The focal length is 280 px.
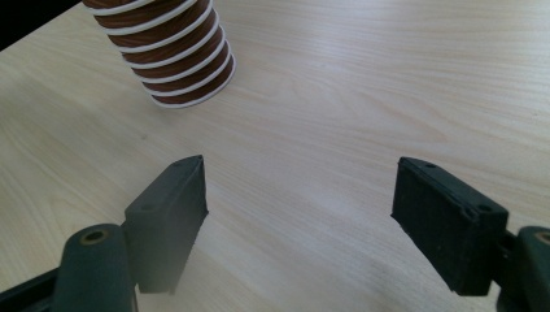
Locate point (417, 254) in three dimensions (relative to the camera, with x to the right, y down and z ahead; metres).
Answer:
(0.070, 0.048, 0.137)

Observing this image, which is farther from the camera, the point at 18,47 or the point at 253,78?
the point at 18,47

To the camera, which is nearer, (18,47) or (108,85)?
(108,85)

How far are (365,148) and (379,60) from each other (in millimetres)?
90

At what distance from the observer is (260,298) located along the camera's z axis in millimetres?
141

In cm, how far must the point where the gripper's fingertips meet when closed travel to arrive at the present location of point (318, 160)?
7.3

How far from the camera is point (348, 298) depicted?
132mm

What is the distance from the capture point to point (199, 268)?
157 millimetres

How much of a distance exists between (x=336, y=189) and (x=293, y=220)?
3.2cm

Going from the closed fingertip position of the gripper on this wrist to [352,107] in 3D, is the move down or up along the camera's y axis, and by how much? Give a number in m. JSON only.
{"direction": "up", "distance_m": 0.044}

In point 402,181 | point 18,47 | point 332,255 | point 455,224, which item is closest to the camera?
point 455,224

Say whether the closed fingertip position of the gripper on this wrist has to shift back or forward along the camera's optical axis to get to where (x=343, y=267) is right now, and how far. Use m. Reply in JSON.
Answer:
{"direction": "forward", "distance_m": 0.029}

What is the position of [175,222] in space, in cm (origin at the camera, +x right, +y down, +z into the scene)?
(-2.5, 1.7, 7.3)

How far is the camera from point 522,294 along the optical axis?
0.061m

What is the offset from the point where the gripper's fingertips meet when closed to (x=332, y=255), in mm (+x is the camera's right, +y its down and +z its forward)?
(21, 43, 33)

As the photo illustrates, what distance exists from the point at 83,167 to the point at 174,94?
0.312ft

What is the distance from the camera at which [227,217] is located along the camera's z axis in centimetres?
17.2

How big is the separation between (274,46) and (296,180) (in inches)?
6.05

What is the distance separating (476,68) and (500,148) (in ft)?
0.236

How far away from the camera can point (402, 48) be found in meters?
0.227

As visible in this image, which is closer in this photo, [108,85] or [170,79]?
[170,79]

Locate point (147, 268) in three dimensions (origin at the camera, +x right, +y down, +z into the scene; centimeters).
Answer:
(-3.1, 2.7, 6.9)

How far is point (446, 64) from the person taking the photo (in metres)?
0.206

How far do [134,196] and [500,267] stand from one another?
202mm

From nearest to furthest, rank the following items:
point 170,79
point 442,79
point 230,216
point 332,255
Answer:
1. point 332,255
2. point 230,216
3. point 442,79
4. point 170,79

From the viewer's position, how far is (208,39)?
21.7 centimetres

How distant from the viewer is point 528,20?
0.215m
